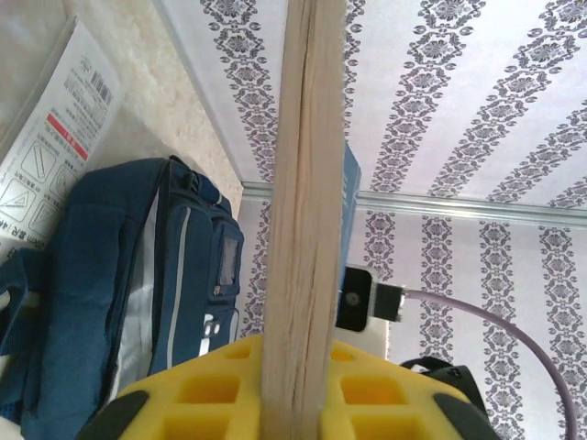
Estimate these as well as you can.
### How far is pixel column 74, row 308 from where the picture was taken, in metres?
approx. 0.246 m

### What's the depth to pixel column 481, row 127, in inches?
approx. 23.9 in

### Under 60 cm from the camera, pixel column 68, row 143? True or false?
true

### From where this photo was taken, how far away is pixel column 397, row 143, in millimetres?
approx. 683 mm

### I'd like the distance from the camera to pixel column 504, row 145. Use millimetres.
approx. 644 mm

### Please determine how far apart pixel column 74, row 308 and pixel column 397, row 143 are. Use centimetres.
approx. 60.1 cm

